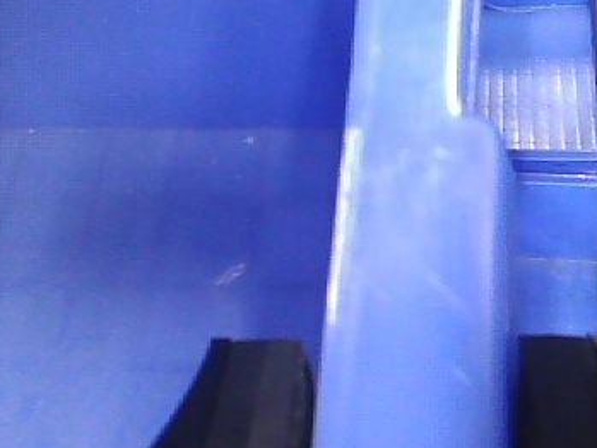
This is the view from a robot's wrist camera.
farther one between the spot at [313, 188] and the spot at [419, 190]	the spot at [313, 188]
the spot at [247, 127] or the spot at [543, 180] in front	the spot at [247, 127]
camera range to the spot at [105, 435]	28 cm
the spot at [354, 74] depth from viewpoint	12 cm
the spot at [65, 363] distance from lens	29 cm
